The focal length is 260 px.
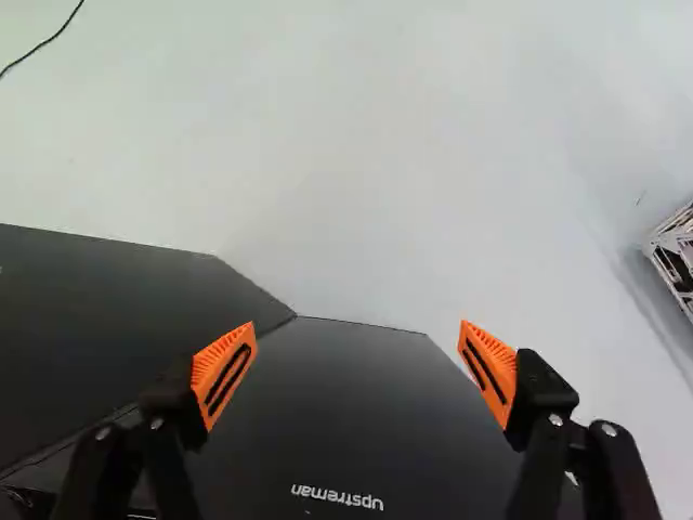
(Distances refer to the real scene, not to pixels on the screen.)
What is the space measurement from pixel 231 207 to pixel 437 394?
0.957 metres

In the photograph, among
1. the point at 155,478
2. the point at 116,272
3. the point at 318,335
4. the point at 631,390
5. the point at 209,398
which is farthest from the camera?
the point at 631,390

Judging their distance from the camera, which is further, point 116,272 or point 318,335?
point 318,335

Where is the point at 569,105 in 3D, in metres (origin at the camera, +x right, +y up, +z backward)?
(0.807, 0.620, -0.962)

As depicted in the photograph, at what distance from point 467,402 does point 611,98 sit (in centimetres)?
130.2

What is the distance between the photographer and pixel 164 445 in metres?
0.094

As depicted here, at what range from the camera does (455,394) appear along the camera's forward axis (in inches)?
16.65

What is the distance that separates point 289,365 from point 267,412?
0.514 ft

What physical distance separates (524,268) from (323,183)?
810mm

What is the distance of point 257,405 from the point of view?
0.993 ft

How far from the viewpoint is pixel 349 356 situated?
0.544 metres

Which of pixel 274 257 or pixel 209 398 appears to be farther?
pixel 274 257

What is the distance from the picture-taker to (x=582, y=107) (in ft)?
3.146

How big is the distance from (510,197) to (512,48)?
59.3 centimetres

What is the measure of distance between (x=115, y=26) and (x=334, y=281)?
4.796 ft

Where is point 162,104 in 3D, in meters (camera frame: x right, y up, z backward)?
(-0.784, 0.666, -1.033)

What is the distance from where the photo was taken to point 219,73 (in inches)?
40.49

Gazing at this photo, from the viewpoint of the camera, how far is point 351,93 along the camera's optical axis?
3.282 feet

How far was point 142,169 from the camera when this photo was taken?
3.365ft

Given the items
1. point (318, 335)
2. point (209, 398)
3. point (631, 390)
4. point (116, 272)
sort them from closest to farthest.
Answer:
point (209, 398)
point (116, 272)
point (318, 335)
point (631, 390)

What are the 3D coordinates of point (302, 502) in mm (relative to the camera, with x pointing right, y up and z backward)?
(-39, -167, -183)

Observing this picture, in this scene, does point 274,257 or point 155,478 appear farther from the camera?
point 274,257

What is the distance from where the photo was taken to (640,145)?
0.942 meters
